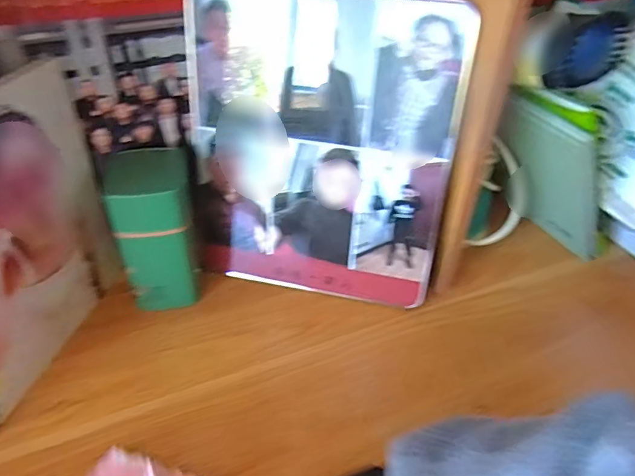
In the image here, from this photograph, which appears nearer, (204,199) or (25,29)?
(25,29)

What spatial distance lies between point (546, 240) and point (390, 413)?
0.309 metres

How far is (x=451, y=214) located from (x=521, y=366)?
16.0 cm

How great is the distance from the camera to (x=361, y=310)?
0.502 m

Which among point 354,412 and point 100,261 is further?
point 100,261

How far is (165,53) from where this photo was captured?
0.438 m

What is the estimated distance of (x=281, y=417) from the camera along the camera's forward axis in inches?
16.52

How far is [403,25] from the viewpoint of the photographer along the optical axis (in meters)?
0.383

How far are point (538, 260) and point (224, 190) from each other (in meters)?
0.375

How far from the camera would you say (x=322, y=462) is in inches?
15.39

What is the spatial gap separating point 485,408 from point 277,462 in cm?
19.0

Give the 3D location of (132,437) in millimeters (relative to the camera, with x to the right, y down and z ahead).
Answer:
(-150, 162, 396)

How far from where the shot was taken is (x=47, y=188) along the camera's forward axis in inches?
16.04

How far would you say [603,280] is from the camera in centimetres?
54.1

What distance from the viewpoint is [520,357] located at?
0.476 meters

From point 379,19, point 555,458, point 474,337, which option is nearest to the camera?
point 555,458

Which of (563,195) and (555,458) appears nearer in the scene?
(555,458)

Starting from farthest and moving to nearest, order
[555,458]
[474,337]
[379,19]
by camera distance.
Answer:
[474,337]
[379,19]
[555,458]

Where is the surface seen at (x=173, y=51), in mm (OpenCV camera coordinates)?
(-132, -171, 438)

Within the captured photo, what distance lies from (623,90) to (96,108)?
0.535 m

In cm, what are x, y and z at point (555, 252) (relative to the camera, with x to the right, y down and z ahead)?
(28.4, 1.7, 58.0)

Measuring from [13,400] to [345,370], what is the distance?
286mm

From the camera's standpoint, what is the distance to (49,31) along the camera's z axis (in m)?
0.396
